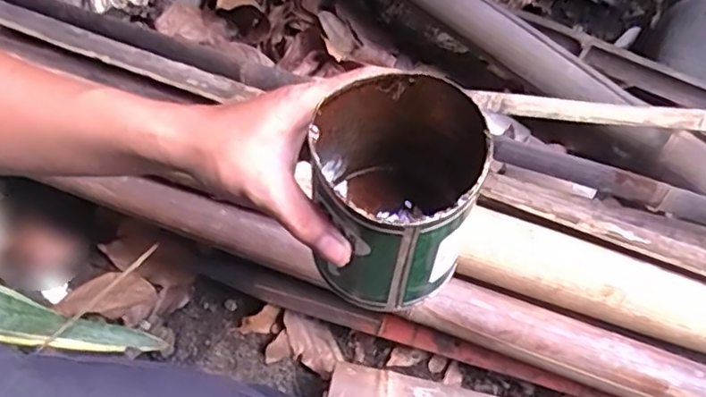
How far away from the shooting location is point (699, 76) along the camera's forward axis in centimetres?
78.5

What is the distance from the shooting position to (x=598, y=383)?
0.618m

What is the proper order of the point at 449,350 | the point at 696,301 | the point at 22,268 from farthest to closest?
the point at 22,268
the point at 449,350
the point at 696,301

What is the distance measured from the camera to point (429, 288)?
0.407 metres

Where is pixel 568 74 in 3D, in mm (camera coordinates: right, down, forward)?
(249, -143, 726)

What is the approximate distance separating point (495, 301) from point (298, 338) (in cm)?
24.5

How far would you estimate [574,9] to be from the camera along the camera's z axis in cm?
84.6

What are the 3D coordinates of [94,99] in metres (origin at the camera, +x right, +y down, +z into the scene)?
(-0.165, -0.063, 0.402)

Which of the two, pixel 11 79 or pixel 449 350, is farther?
pixel 449 350

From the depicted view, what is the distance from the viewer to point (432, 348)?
2.247ft

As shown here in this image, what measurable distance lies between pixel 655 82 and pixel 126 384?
0.699m

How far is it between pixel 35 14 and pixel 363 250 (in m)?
0.535

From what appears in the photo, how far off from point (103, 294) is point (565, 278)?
52.0cm

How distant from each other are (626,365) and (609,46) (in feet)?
1.334

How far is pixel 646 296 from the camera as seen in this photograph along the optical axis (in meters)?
0.604

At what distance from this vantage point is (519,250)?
61.1cm

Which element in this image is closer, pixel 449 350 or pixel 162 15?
pixel 449 350

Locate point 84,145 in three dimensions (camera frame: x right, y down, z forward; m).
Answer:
(-0.170, -0.034, 0.398)

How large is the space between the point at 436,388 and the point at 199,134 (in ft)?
1.360

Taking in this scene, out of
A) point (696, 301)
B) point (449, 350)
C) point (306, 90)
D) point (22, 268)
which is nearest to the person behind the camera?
point (306, 90)

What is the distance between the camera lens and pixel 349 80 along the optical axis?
37.1 cm

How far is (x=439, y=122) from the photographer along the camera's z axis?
39.4cm

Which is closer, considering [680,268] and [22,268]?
[680,268]
